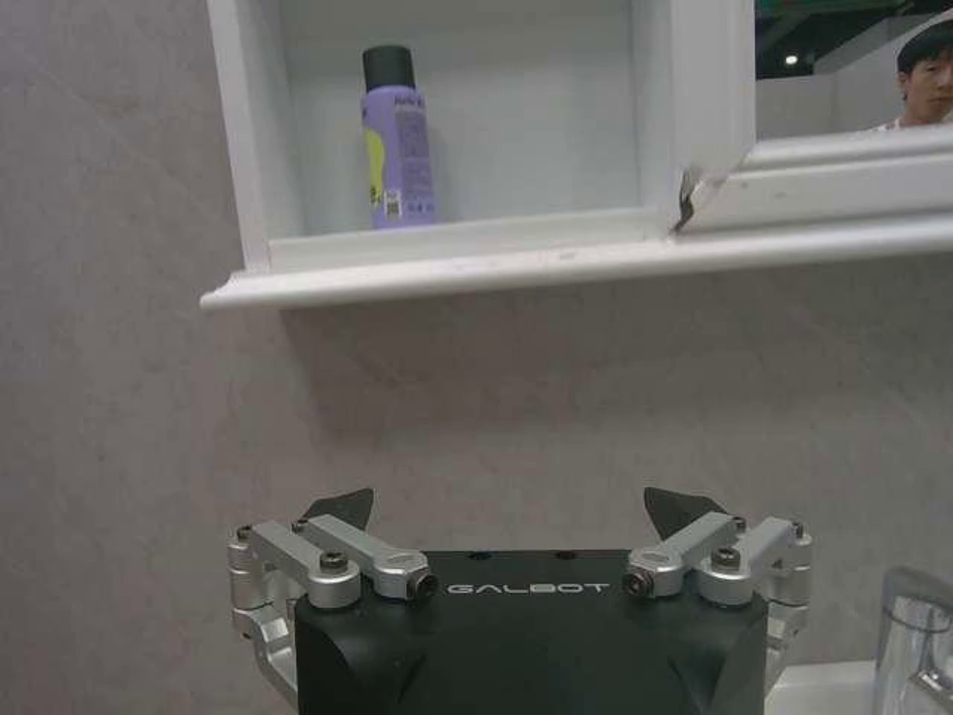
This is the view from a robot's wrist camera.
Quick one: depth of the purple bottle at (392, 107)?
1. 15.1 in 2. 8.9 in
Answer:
1.
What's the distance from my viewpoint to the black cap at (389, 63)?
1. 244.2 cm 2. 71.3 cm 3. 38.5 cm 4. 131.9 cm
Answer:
3.
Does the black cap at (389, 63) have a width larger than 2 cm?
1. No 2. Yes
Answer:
2.
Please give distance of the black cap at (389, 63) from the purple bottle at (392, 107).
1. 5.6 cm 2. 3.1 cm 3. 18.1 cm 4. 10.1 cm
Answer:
2.
